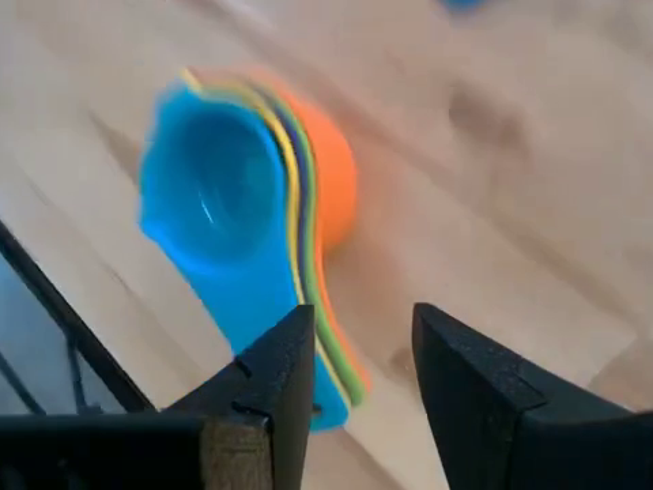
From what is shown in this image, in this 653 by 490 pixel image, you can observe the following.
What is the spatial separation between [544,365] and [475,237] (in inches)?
2.38

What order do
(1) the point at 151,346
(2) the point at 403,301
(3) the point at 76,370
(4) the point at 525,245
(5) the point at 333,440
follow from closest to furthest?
(4) the point at 525,245 → (2) the point at 403,301 → (5) the point at 333,440 → (1) the point at 151,346 → (3) the point at 76,370

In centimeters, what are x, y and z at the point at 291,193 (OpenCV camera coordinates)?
(-1.2, -1.8, 15.4)

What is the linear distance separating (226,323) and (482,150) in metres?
0.126

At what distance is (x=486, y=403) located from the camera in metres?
0.067

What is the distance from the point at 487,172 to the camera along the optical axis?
18.5 cm

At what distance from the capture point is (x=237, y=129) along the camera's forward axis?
0.545ft

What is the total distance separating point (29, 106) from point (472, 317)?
32.6 centimetres

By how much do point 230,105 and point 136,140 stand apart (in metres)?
0.136

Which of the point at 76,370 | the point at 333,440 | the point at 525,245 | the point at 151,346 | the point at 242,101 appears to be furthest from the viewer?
the point at 76,370

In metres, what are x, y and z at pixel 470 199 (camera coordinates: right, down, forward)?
(0.061, -0.020, 0.189)

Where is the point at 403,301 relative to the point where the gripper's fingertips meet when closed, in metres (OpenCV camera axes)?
(0.025, 0.008, 0.097)

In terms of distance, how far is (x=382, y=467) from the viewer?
8.67 inches

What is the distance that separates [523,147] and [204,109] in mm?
126

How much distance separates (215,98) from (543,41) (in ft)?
0.421

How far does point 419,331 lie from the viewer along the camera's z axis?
97 mm

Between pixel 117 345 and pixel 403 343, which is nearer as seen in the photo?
pixel 403 343

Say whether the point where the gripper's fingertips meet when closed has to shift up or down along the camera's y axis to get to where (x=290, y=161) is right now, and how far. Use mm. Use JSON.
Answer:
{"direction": "up", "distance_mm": 48}

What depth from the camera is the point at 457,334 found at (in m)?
0.086

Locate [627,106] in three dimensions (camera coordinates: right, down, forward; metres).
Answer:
(0.111, -0.051, 0.162)

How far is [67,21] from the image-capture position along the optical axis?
28.5 centimetres

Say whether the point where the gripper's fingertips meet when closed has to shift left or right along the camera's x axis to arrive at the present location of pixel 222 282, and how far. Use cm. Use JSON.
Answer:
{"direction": "left", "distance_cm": 5.0}

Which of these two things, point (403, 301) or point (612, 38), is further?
point (403, 301)

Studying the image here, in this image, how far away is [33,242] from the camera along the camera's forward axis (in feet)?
1.063

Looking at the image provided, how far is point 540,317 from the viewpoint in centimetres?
18.2

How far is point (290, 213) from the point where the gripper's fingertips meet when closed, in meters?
0.059
